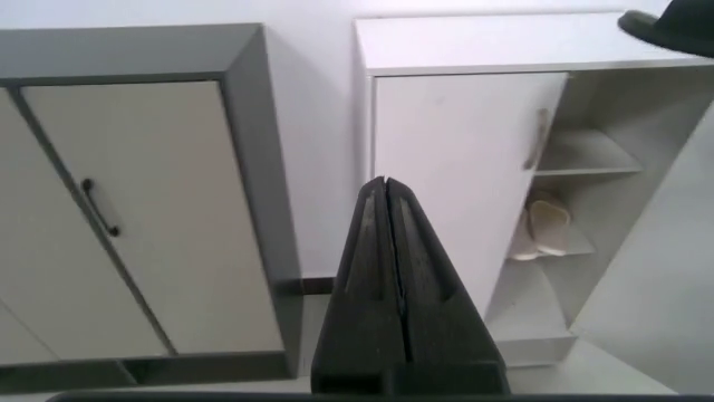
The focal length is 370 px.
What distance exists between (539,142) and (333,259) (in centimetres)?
66.1

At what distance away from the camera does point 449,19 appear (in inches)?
25.70

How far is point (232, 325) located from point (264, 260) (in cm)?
21.6

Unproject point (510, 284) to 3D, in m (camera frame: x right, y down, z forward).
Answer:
(0.403, 0.201, 0.959)

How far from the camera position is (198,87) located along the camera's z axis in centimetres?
44.6

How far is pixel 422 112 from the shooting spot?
18.84 inches

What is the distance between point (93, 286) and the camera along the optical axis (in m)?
0.68

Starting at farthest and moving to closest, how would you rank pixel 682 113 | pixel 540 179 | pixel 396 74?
1. pixel 540 179
2. pixel 682 113
3. pixel 396 74

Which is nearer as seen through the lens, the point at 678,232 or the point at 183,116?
the point at 183,116

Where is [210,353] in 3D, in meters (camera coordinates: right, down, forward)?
(-0.319, 0.328, 0.832)

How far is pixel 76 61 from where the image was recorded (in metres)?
0.48

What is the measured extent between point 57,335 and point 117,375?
201 millimetres

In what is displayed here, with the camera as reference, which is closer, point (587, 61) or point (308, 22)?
point (587, 61)

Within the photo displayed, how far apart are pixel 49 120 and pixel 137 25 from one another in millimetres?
274

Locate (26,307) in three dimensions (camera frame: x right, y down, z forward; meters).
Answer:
(-0.626, 0.194, 0.718)

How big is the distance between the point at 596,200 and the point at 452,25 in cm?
46.7

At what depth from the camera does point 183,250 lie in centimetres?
62.0

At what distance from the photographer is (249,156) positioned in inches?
21.18

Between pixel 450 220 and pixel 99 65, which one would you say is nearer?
pixel 99 65

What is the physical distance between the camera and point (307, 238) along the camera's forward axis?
39.03 inches

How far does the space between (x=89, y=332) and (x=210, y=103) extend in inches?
24.30

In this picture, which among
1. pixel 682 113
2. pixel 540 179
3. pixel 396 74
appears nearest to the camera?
pixel 396 74

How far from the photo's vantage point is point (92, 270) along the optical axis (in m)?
0.65
